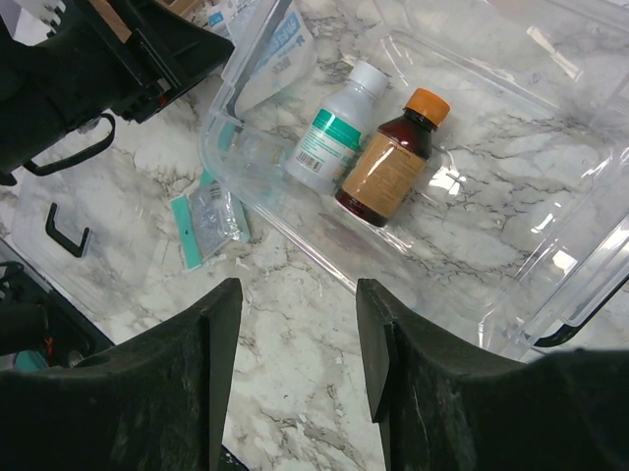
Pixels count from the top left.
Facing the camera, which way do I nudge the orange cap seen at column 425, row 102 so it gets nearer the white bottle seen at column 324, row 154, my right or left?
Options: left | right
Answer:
right
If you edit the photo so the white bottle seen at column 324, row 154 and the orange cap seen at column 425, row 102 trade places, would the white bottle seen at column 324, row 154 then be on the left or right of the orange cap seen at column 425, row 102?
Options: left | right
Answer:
right
